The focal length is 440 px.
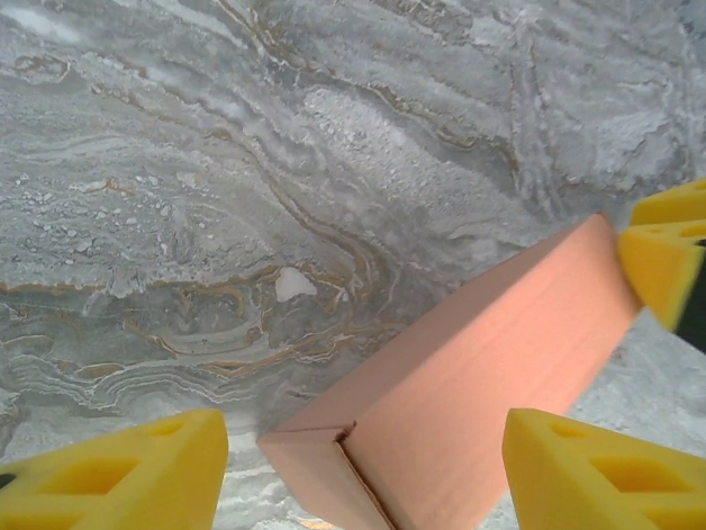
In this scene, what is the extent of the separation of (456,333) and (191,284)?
0.131 meters

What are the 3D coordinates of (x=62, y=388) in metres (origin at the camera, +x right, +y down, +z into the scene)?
(-0.117, 0.050, 0.176)

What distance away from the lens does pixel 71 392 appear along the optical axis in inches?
6.98

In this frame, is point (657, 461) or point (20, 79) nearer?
point (657, 461)

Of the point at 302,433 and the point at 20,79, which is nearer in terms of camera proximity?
the point at 302,433

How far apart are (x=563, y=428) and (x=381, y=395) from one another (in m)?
0.056

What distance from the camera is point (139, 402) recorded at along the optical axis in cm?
18.6

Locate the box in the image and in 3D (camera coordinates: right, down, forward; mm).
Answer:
(499,346), at (47, 26, 141)

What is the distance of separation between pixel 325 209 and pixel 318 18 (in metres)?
0.142

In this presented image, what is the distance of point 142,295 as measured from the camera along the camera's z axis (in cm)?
19.9

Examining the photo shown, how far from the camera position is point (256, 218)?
0.766 feet

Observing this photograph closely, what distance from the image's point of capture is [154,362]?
193 mm

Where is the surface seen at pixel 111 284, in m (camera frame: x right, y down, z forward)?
(-0.107, 0.009, 0.196)

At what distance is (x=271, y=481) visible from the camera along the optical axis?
19.6 cm

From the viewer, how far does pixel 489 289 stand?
0.182m

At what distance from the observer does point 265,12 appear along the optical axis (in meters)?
0.280

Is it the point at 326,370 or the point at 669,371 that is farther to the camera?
the point at 669,371

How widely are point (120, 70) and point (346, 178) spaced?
13.2 centimetres
